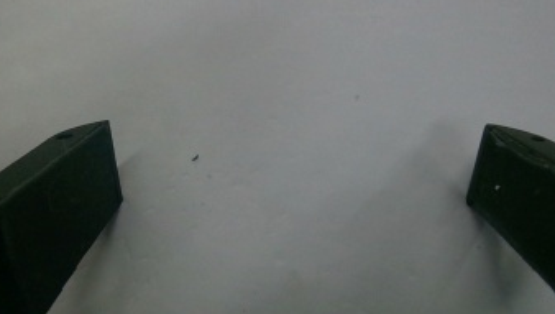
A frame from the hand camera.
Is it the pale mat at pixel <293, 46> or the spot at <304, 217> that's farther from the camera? The pale mat at pixel <293, 46>, I'd say.
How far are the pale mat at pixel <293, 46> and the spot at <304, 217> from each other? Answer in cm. Close to 6 centimeters.
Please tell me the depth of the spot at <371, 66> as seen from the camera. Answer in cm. It's about 11 centimeters away.
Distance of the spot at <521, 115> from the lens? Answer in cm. Maybe 11 centimeters.
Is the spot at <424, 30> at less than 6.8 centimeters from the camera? nope
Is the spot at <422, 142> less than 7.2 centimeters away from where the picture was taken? nope
